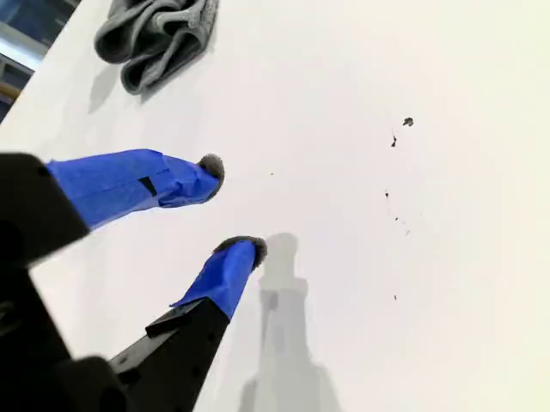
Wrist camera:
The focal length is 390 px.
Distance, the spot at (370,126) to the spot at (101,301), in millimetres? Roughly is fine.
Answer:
203 millimeters
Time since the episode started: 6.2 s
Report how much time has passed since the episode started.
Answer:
6.2 s
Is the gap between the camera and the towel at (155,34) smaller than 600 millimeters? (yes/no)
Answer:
yes
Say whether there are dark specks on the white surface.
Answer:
Yes
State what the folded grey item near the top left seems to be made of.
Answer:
Fabric
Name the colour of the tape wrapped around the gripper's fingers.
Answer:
Blue
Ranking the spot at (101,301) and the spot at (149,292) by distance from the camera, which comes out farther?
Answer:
the spot at (101,301)
